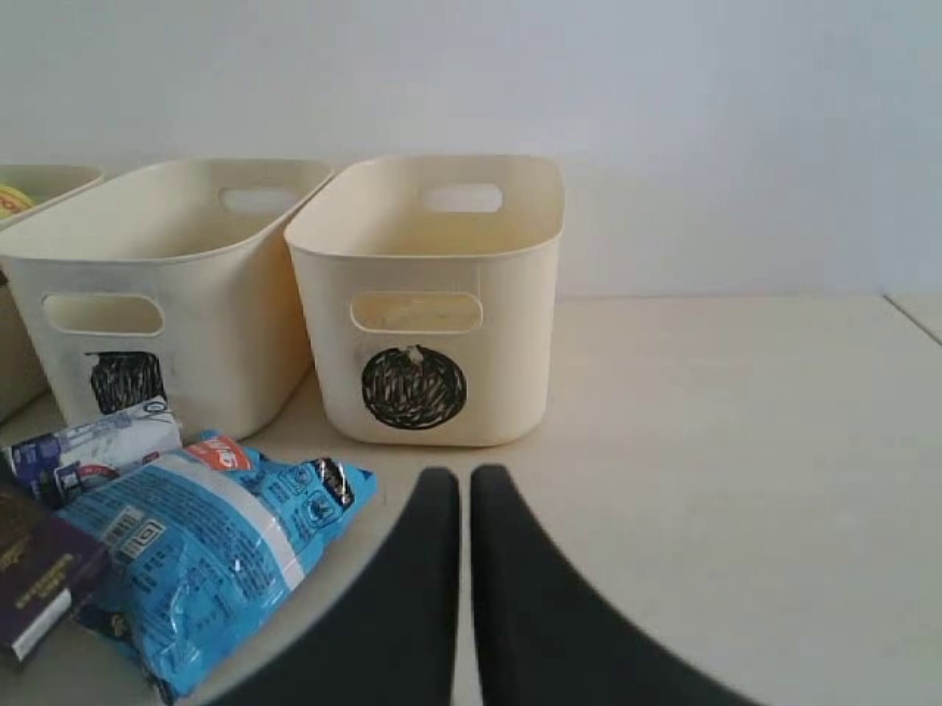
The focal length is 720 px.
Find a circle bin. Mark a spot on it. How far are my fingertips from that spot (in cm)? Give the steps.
Where the fingertips would meet: at (465, 514), depth ≈ 12.0 cm
Circle bin: at (462, 278), depth ≈ 41.4 cm
Ahead = object depth - fingertip depth = 41.4 - 12.0 = 29.4 cm
Right of the fingertips ≈ -0.3 cm
Down from the fingertips ≈ -5.7 cm
Total distance = √(ahead² + right² + down²) = √(29.4² + (-0.3)² + (-5.7)²) = 29.9 cm
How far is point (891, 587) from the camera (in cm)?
37.2
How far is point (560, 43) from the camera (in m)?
0.585
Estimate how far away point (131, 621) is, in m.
0.316
